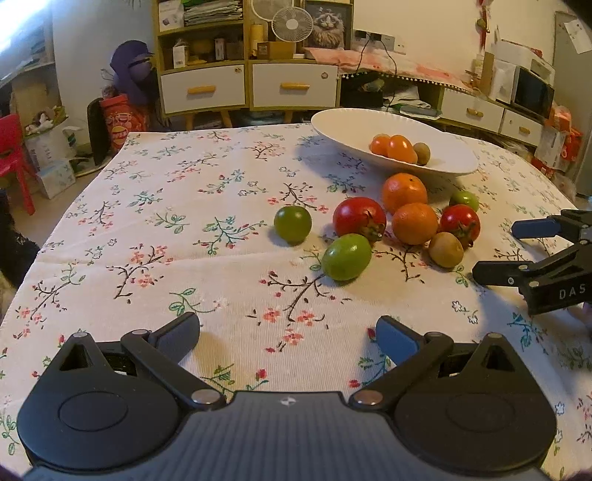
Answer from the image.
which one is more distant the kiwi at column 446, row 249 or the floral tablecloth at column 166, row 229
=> The floral tablecloth.
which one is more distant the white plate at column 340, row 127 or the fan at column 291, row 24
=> The fan.
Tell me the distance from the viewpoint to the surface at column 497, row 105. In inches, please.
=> Looks like 40.6 inches.
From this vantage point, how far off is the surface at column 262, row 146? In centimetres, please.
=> Estimated at 33.5 centimetres.
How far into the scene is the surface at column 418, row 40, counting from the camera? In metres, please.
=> I'd estimate 1.048 metres.
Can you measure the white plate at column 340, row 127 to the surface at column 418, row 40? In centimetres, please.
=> About 139.6 centimetres apart.
